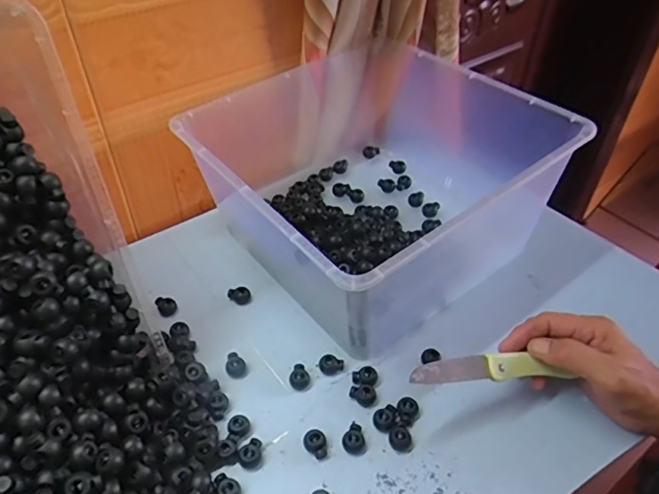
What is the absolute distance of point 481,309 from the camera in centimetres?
54.7

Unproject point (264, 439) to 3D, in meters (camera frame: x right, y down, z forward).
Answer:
(-0.053, 0.157, 0.420)

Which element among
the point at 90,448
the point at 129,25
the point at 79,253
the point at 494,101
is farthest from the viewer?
the point at 494,101

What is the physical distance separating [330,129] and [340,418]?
39.9 centimetres

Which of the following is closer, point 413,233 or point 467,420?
point 467,420

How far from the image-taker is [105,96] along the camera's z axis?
1.644 feet

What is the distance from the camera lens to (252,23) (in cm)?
56.4

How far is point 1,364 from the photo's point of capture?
0.350 meters

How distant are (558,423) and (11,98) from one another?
53.3 cm

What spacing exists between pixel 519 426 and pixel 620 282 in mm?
282

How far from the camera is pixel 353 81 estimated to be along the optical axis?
66.7 cm

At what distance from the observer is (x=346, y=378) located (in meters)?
0.459

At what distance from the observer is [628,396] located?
1.249ft

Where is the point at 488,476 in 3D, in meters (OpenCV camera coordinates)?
(0.123, 0.177, 0.400)

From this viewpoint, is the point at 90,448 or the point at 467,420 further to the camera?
the point at 467,420

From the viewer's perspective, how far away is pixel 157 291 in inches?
21.22

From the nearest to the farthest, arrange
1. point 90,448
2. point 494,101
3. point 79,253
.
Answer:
point 90,448 < point 79,253 < point 494,101

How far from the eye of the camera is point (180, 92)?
0.553m

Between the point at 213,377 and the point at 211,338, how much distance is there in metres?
0.045

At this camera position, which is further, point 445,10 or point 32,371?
point 445,10

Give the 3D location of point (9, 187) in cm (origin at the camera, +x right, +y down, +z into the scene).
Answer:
(-23.4, -4.3, 37.8)

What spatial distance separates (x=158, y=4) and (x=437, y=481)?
48.5 centimetres

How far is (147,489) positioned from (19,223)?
21.7cm
